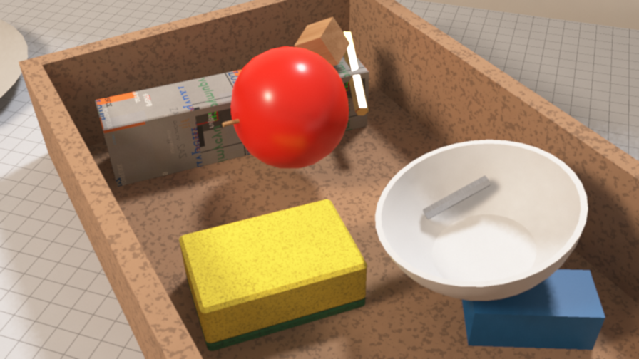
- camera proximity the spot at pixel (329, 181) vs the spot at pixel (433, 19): The spot at pixel (329, 181).
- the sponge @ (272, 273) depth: 36.5 centimeters.
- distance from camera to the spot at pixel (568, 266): 41.2 centimeters.
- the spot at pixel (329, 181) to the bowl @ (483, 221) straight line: 12.0 centimeters.
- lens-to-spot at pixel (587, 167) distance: 38.9 centimeters.
